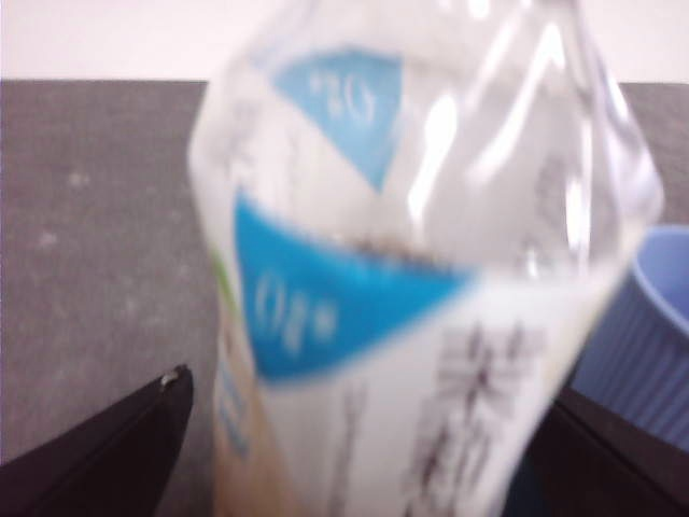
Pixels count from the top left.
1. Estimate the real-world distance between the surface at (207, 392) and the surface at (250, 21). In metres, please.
0.438 metres
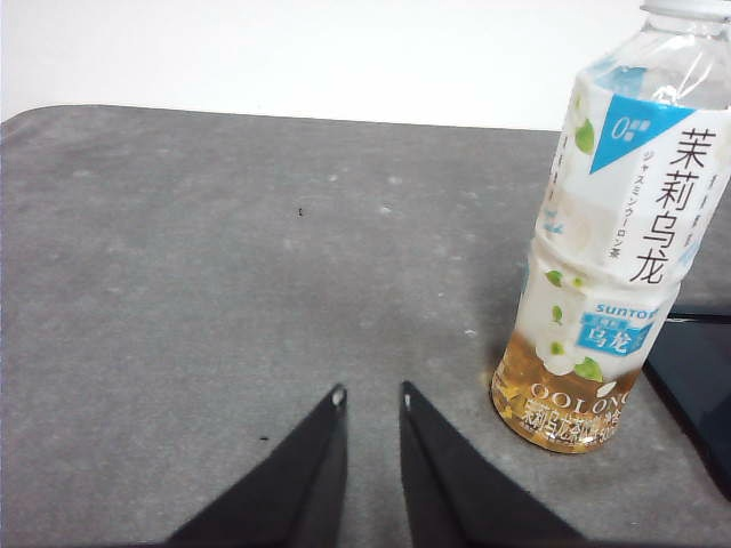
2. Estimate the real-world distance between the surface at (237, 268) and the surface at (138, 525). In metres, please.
0.200 metres
